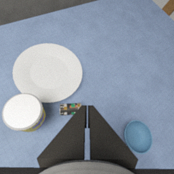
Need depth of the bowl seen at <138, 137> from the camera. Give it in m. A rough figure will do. About 0.40 meters.
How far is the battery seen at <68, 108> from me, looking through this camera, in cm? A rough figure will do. Roughly 35 centimeters from the viewpoint.
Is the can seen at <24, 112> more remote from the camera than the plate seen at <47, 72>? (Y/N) N
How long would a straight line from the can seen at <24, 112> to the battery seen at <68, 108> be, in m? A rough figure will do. The distance is about 0.13 meters.
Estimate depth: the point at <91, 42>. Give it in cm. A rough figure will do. Depth: 50 centimeters.
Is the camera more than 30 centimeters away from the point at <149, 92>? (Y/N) Y
